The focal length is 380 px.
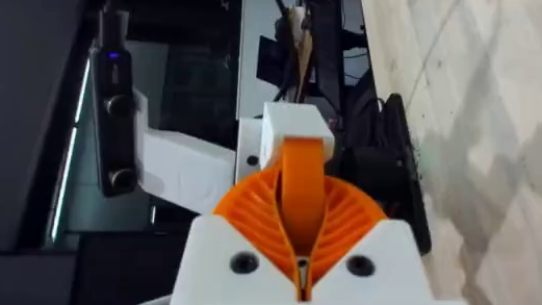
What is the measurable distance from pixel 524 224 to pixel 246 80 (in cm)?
214.8

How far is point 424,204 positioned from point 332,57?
54.2cm

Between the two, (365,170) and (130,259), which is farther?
(130,259)

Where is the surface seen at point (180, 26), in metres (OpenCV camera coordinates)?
(-0.612, -0.857, 2.637)

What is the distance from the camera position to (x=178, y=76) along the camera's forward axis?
2714 mm

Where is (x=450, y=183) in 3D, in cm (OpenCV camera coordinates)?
(16.7, 2.9, 34.5)

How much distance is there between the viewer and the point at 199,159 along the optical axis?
0.32m

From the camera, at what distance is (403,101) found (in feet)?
1.50

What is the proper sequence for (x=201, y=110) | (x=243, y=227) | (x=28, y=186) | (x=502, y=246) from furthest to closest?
1. (x=201, y=110)
2. (x=28, y=186)
3. (x=502, y=246)
4. (x=243, y=227)

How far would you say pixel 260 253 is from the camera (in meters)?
0.14

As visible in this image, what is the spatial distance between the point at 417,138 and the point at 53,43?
86.89 inches

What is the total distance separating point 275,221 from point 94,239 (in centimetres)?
160.1

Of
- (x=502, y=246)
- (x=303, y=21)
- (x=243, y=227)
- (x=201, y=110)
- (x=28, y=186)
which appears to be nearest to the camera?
(x=243, y=227)

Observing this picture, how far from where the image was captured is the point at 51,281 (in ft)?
5.70

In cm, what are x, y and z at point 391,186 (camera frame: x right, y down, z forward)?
(13.3, 3.8, 41.2)

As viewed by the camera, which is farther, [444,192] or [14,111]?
[14,111]

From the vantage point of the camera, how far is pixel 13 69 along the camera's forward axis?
200.6 cm

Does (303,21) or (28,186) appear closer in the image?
(303,21)

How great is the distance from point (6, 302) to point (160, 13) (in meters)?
1.90

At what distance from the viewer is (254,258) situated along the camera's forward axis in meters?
0.14

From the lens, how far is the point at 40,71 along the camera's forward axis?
6.696 feet

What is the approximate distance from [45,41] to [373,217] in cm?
236.9

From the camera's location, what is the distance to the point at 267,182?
17.0 cm
